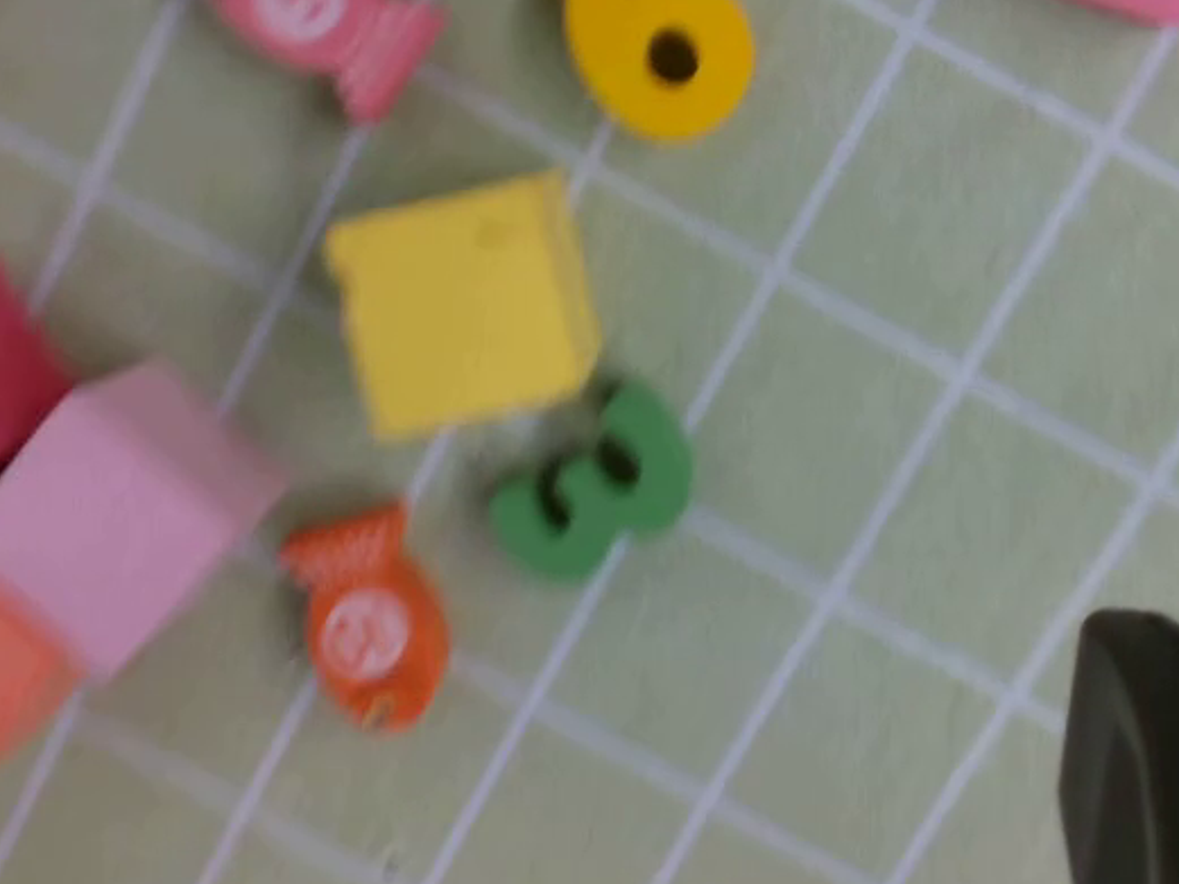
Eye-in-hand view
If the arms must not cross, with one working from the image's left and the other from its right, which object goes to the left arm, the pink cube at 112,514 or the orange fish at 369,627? the pink cube
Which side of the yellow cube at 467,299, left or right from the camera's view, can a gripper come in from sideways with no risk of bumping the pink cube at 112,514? right
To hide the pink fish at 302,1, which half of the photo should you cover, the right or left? left
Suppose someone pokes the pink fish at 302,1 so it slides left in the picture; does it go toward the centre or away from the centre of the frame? away from the centre
